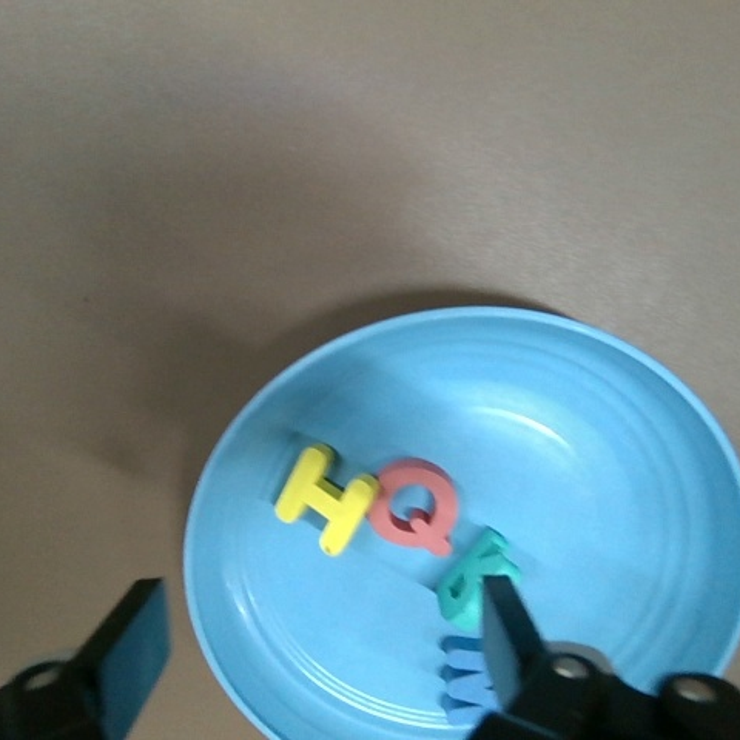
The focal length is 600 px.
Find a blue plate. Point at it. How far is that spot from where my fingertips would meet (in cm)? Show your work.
Where the fingertips would meet: at (324, 589), depth ≈ 16.4 cm
Blue plate: at (578, 450), depth ≈ 21.3 cm
Forward = object depth - fingertip depth = 21.3 - 16.4 = 4.9 cm
Right of the fingertips ≈ 8.8 cm
Down from the fingertips ≈ -3.2 cm
Total distance = √(forward² + right² + down²) = √(4.9² + 8.8² + (-3.2)²) = 10.6 cm
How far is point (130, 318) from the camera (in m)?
0.209
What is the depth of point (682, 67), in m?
0.185
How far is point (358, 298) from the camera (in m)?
0.206
